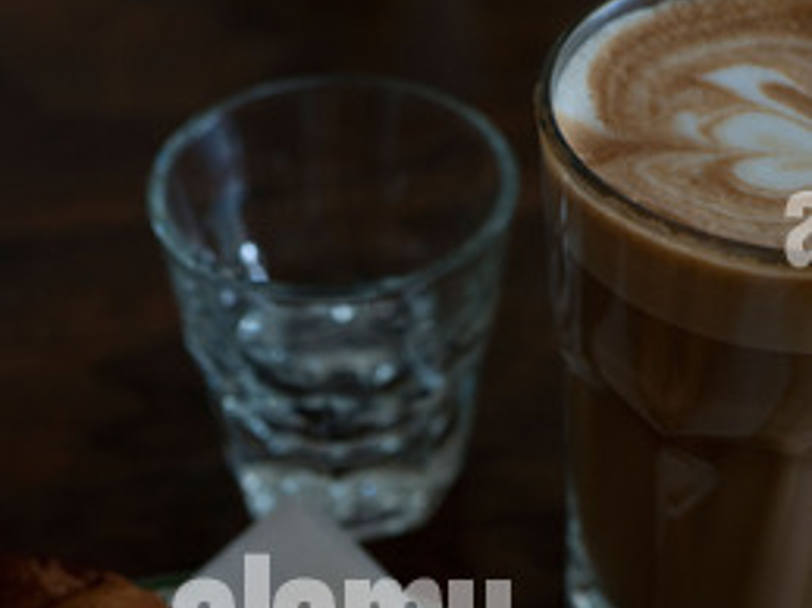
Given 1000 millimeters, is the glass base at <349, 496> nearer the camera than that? yes
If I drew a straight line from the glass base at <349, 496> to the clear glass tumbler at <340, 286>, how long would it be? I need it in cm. about 6.4 centimeters
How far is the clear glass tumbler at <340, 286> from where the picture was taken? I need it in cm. about 67.0 centimeters
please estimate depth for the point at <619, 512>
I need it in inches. about 22.6 inches
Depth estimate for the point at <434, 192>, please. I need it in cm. about 65.7 centimeters
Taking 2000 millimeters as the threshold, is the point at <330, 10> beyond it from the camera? no
